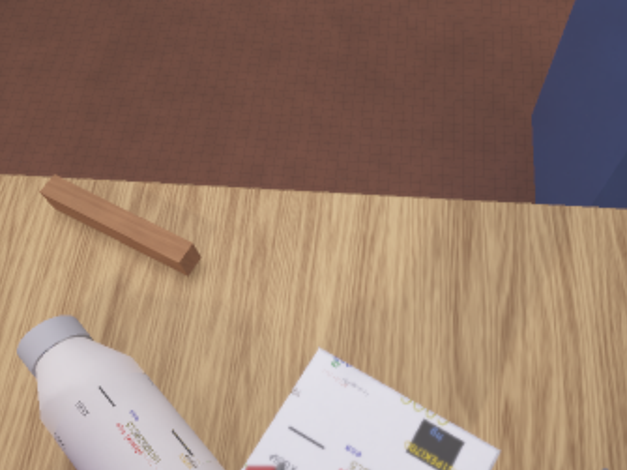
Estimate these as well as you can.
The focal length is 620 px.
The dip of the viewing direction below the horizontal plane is 62°.
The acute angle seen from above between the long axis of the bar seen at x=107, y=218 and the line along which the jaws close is 26°.
